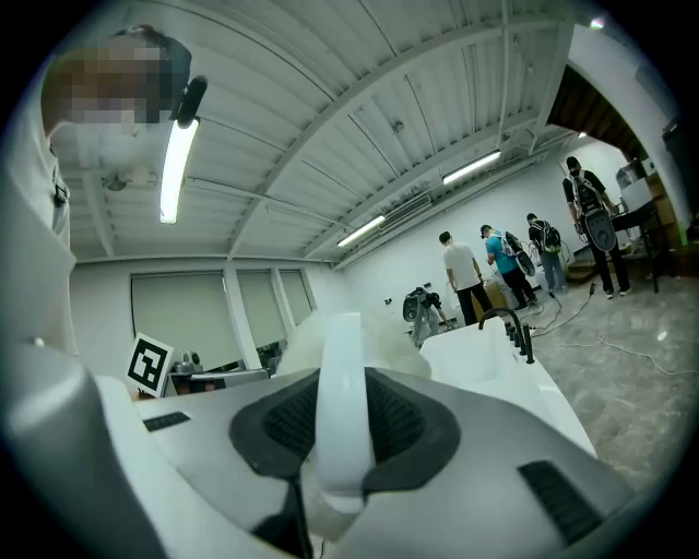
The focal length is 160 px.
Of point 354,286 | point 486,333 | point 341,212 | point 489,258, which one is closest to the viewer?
point 486,333

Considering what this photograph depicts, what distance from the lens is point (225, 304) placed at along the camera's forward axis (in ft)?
7.594

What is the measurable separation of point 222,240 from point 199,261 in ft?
1.610

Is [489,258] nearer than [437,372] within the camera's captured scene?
No

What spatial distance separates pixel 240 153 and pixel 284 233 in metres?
1.597

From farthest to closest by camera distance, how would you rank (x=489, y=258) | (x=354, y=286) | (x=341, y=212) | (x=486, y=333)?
(x=354, y=286)
(x=341, y=212)
(x=489, y=258)
(x=486, y=333)

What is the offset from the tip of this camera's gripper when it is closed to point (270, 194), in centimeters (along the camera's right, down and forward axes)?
(-94.4, -109.5, 157.7)

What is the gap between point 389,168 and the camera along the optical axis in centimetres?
219.3

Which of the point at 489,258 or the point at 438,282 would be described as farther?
the point at 438,282

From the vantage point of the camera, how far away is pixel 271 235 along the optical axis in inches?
103.76

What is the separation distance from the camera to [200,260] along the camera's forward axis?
2.054 m

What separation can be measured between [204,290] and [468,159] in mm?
5091

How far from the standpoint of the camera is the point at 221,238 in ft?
7.058

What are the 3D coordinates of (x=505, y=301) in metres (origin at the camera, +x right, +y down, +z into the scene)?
(2.681, 0.309, 2.290)

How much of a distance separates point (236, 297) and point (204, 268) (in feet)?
2.283

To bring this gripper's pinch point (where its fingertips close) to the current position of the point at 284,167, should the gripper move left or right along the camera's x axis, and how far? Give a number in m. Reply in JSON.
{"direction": "left", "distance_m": 0.679}

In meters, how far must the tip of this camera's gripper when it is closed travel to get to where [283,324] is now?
3.251

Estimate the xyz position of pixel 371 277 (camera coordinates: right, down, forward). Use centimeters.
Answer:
(53.8, -17.0, 444.1)

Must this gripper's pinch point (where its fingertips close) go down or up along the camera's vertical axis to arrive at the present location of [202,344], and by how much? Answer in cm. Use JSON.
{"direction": "down", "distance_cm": 81.7}

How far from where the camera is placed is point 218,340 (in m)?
2.045

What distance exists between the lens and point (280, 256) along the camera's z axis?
10.225ft

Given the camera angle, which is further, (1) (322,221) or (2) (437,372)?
(1) (322,221)

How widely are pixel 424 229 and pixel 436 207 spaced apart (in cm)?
61.3

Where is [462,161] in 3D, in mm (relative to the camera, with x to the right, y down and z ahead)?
(2037, -2274, 2304)

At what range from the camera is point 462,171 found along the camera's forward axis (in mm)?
2108

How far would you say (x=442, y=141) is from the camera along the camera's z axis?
183.2 cm

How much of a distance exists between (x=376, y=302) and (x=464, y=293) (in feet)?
8.206
